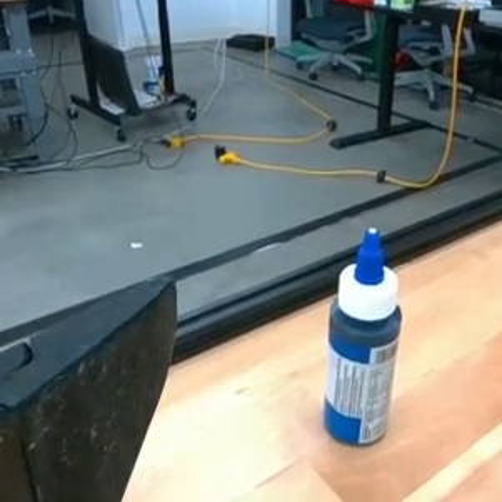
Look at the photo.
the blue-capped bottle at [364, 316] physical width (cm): 3.2
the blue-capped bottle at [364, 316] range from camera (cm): 24.4
